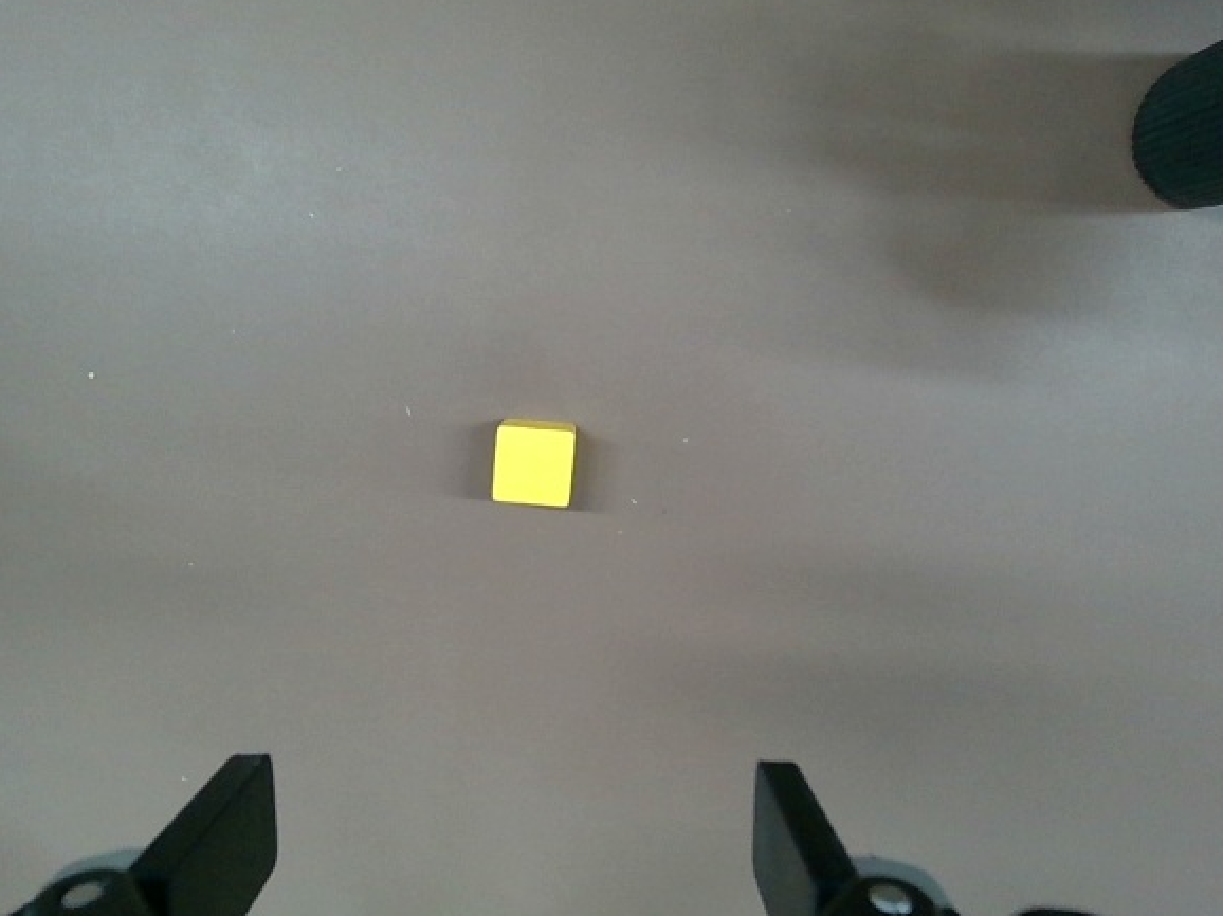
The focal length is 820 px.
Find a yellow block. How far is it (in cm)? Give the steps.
Location: (532, 464)
Opposite edges: (491, 461), (576, 467)
Size in the image = √((576 - 491)² + (467 - 461)²) = 85 px
Real size ≈ 5.4 cm
Depth = focal length × real size / size in the image = 820 × 5.4 / 85 = 52.1 cm
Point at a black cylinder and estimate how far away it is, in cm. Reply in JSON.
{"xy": [1196, 121], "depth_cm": 46.9}
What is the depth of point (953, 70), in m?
0.52
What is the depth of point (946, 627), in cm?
59.1
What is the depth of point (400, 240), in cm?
54.2
